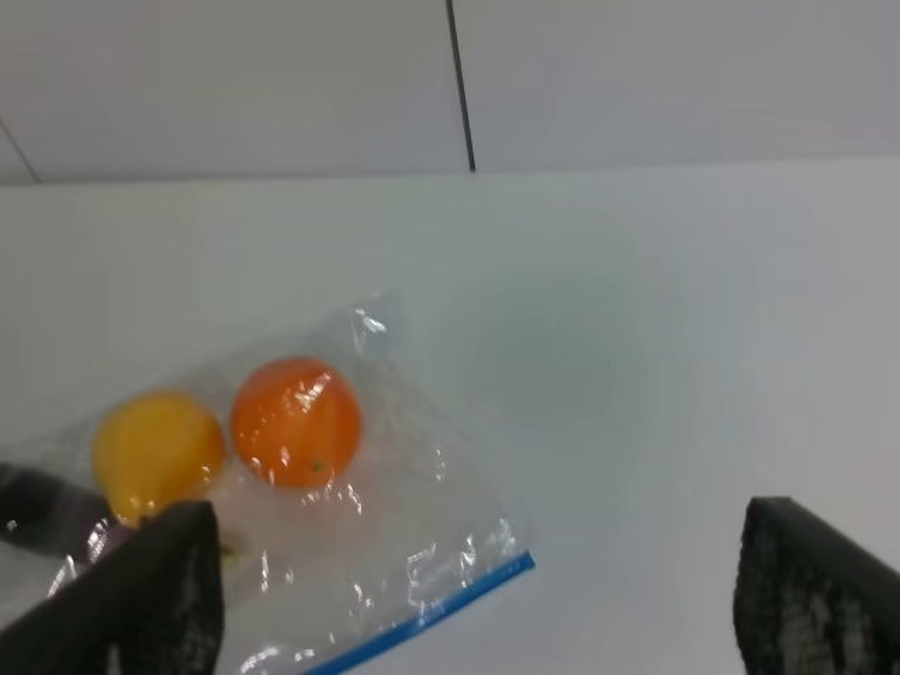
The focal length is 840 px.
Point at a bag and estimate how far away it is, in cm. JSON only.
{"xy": [342, 568], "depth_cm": 46.6}
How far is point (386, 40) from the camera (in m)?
0.567
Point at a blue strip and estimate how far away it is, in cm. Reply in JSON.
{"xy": [523, 563], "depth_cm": 45.1}
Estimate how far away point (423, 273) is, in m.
0.599
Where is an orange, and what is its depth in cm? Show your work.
Location: (296, 414)
Opposite edges: (231, 421), (360, 421)
Apparent size = 360 − 231 = 129 px
Actual size ≈ 7.4 cm
Distance from the camera = focal length × actual size ÷ apparent size = 840 × 7.4 ÷ 129 = 48.2 cm
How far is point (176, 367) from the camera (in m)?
0.575
